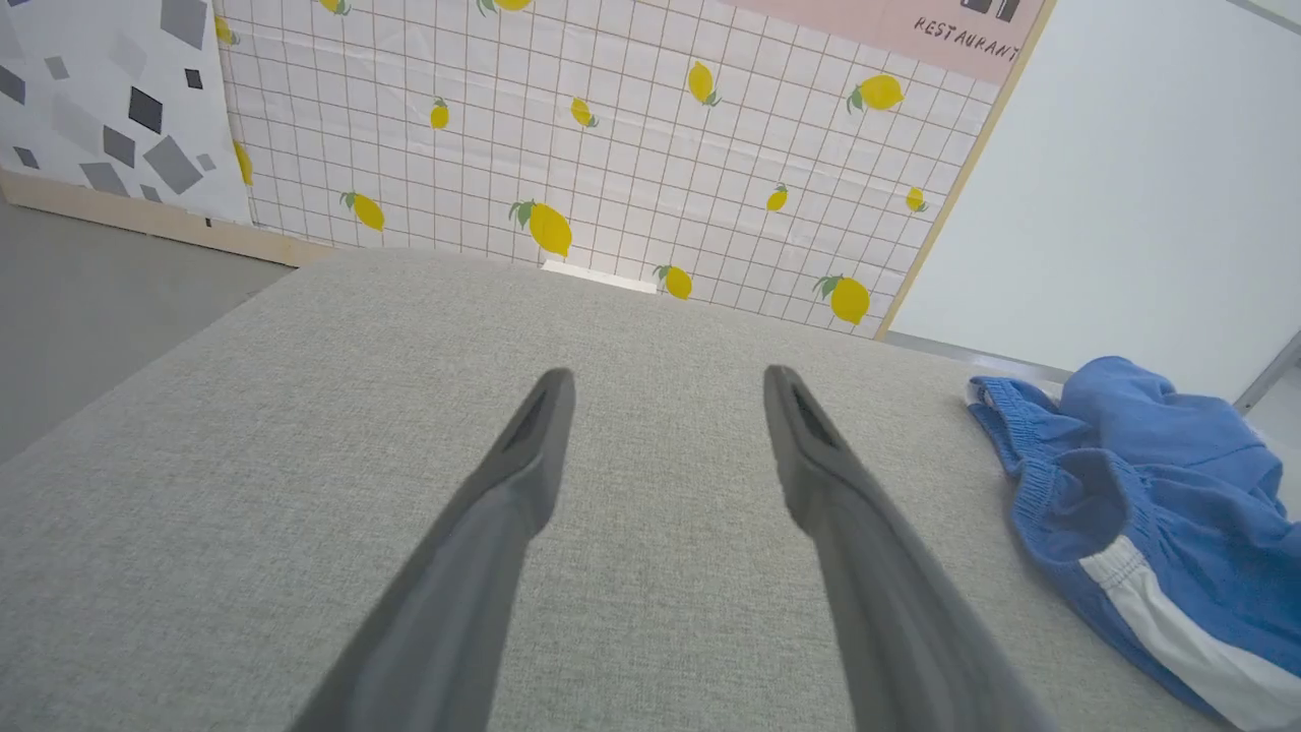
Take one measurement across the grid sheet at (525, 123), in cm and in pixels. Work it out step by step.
Actual span ≈ 122.4 cm
Endpoints: (225, 72), (945, 195)
Span in the image = √((945 − 225)² + (195 − 72)²) = 730 px
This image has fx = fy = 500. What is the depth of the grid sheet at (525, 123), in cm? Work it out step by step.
Depth = focal length × actual span / span in the image = 500 × 122.4 / 730 = 83.8 cm
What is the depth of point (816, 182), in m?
0.849
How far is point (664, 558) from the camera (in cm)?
21.6
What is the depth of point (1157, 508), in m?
0.236
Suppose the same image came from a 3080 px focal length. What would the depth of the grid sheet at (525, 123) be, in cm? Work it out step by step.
Depth = focal length × actual span / span in the image = 3080 × 122.4 / 730 = 516.4 cm
